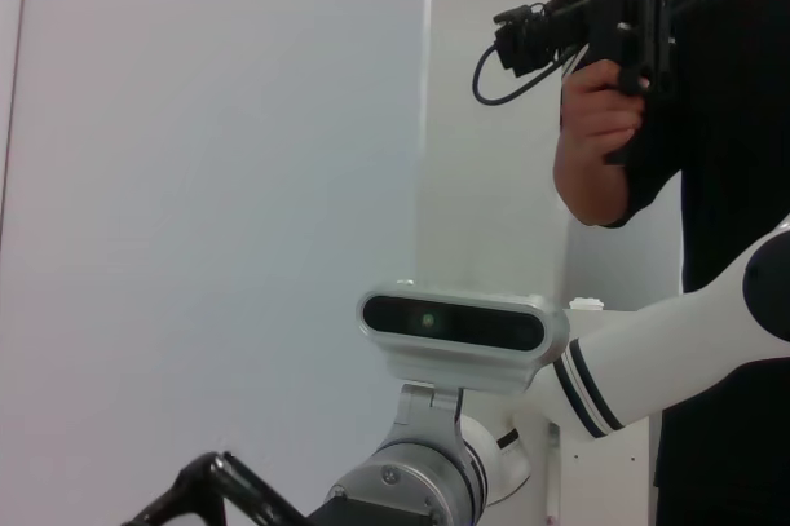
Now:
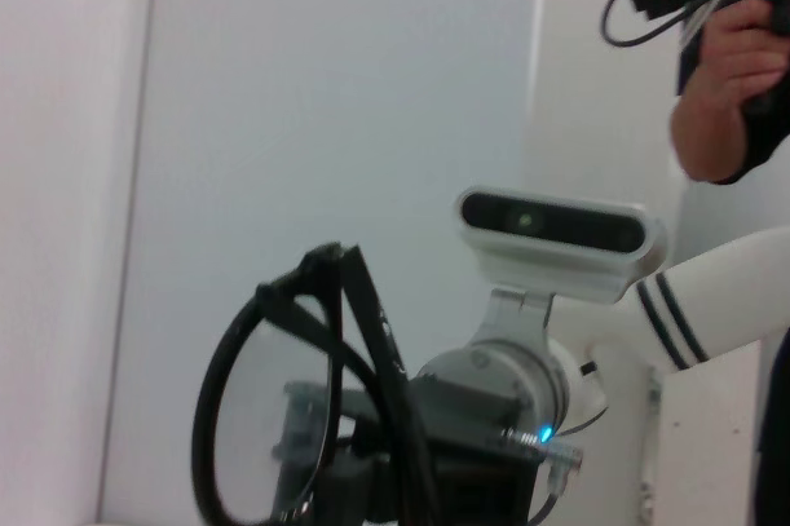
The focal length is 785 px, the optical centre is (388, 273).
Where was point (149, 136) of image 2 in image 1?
[14, 199]
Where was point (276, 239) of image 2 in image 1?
[160, 305]
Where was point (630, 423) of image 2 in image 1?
[533, 458]
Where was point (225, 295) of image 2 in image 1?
[106, 368]
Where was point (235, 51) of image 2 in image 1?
[108, 106]
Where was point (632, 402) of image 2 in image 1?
[534, 437]
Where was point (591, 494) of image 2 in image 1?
out of view
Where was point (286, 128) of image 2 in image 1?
[167, 186]
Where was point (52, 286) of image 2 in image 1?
out of view
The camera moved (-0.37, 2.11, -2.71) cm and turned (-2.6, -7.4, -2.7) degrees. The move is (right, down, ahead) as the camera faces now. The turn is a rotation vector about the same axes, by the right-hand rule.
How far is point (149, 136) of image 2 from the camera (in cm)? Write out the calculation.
In image 1: (14, 199)
Lens distortion: small
Corrected for the turn = (14, 199) rotated by (2.6, 7.4, 2.7) degrees = (135, 153)
Shift in y = 153 - 136 = 17 px
Pixels from centre = 153 - 273 = -120 px
Depth = (focal length × move down - pixels from centre × move ahead) / shift = (785 × 2.11 - (-120) × (-2.71)) / 17 = (1656.35 - 325.2) / 17 = 1331.15 / 17 = 78.3 cm
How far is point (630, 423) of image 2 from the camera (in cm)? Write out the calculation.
In image 1: (533, 458)
Lens distortion: small
Corrected for the turn = (533, 458) rotated by (2.6, 7.4, 2.7) degrees = (631, 435)
Shift in y = 435 - 423 = 12 px
Pixels from centre = 435 - 273 = 162 px
Depth = (focal length × move down - pixels from centre × move ahead) / shift = (785 × 2.11 - 162 × (-2.71)) / 12 = (1656.35 - (-439.02)) / 12 = 2095.37 / 12 = 174.6 cm
